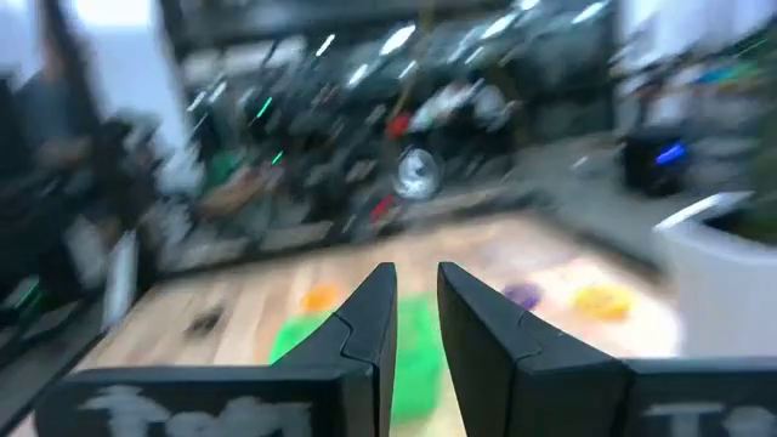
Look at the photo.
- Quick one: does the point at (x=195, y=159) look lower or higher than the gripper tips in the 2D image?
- Higher.
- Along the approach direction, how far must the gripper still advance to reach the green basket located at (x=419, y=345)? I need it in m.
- Approximately 0.232 m.
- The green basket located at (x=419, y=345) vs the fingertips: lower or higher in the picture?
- Lower.
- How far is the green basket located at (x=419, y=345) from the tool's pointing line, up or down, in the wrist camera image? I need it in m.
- Down: 0.207 m.
